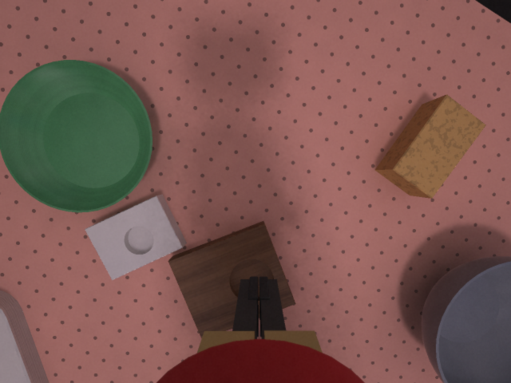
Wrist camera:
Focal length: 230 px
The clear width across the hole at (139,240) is 2.3 cm.
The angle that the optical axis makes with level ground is 85°.
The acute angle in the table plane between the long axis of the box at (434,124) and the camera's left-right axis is 55°.
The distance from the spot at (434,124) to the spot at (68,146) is 28.2 cm.
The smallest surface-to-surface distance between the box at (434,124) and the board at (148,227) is 17.2 cm.
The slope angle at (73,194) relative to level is 44°.
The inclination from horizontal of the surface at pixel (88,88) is 41°.
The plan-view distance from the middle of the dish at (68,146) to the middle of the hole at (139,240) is 8.7 cm.
